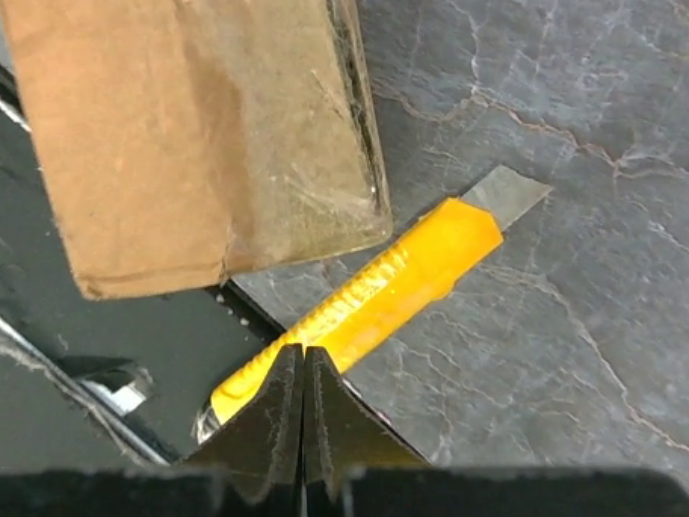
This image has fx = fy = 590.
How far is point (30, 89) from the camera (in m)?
0.125
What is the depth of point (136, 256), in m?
0.129
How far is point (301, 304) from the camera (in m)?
0.207
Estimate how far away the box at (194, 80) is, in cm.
12.6
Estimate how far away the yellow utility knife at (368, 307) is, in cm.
19.7
